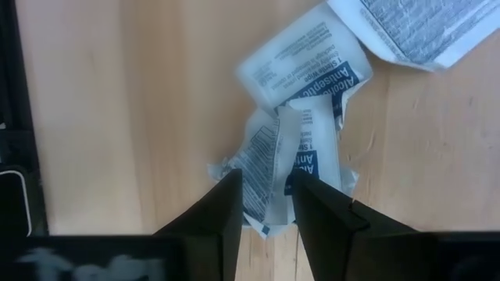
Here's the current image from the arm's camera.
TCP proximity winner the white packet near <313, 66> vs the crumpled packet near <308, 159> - the crumpled packet
